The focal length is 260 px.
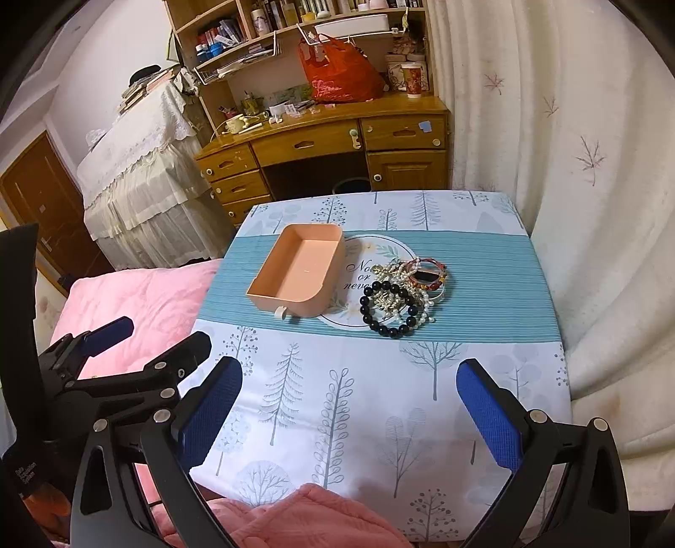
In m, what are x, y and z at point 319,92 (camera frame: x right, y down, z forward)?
(-0.127, -0.972, 1.015)

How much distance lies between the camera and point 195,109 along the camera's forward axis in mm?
1122

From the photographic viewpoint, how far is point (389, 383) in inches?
13.09

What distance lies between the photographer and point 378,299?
416 mm

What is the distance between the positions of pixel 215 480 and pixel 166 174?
1.589 metres

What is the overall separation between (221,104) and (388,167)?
120.3cm

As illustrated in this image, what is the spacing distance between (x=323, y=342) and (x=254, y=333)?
12.7 cm

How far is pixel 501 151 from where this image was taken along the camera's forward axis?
52.1cm

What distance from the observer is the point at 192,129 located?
114.7 cm

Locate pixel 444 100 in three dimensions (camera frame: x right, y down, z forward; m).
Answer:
(0.435, -0.835, 0.869)

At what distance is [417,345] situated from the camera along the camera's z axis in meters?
0.358

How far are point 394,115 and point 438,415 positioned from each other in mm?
1059

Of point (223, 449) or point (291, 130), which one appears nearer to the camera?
point (223, 449)

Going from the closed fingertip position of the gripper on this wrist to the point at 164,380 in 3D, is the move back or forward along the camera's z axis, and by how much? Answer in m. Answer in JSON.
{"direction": "back", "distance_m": 0.041}

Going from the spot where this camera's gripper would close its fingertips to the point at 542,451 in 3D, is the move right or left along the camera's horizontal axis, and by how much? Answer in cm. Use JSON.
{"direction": "right", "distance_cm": 5.5}

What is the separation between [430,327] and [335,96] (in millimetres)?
1196

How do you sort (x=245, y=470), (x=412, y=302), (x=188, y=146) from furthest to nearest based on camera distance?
(x=188, y=146), (x=412, y=302), (x=245, y=470)

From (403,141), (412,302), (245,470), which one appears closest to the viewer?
(245,470)

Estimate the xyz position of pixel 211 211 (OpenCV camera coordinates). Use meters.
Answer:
(-0.864, -0.502, 1.477)

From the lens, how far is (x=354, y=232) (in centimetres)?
52.9

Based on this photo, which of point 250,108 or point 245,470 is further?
point 250,108

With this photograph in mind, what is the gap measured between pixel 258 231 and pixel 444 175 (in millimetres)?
900

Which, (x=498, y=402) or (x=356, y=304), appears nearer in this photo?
(x=498, y=402)

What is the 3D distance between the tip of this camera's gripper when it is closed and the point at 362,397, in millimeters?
227

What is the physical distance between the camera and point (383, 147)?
1.015 m

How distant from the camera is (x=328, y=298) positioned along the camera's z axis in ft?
1.409

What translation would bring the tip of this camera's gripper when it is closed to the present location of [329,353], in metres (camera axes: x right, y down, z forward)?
(-0.025, 0.058, 0.248)
